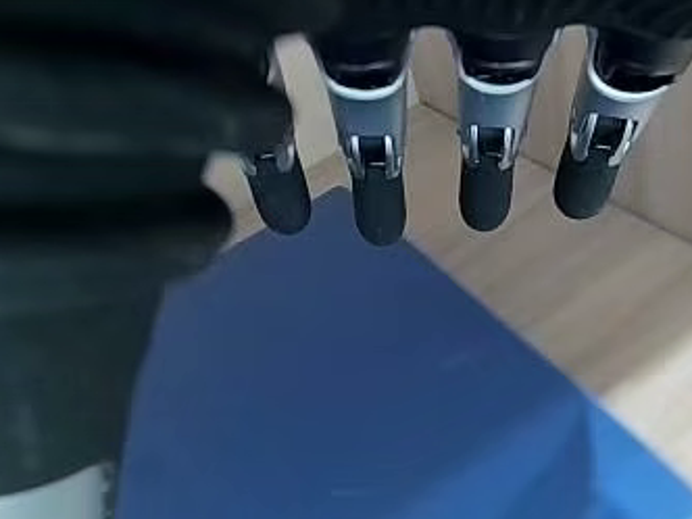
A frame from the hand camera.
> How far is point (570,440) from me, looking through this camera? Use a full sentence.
Point (570,440) has a depth from the camera of 9.0 inches.
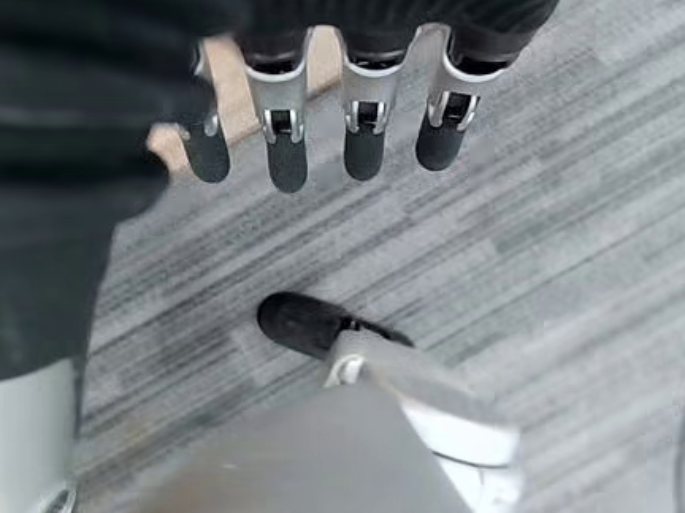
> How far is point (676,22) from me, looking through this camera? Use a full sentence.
Point (676,22) has a depth from the camera of 25.2 inches.
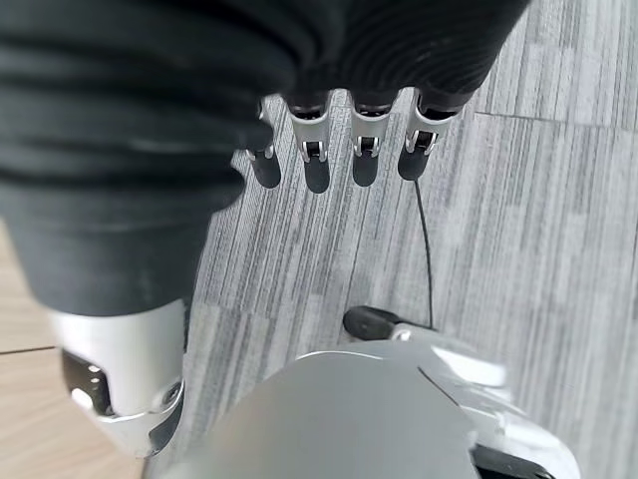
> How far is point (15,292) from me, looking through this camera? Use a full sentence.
Point (15,292) has a depth from the camera of 13.0 inches.
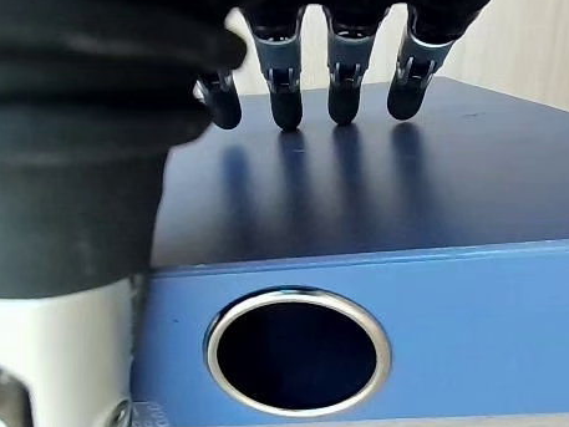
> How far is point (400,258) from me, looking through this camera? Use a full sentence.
Point (400,258) has a depth from the camera of 3.0 inches.
